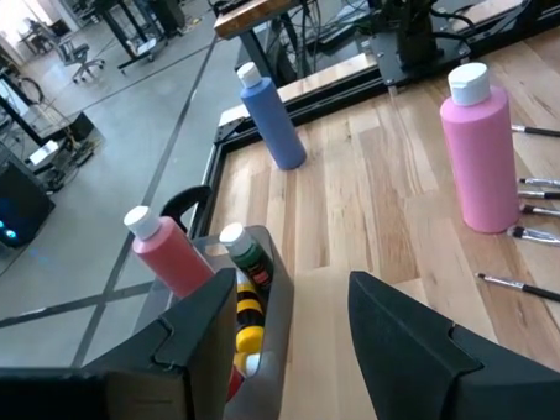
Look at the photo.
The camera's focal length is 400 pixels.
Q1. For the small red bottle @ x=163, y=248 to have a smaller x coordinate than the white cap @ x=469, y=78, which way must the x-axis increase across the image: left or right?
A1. right

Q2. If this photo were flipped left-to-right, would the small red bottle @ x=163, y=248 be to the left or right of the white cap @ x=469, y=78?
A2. right

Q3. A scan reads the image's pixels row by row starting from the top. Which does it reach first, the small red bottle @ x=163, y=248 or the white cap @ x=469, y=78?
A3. the white cap

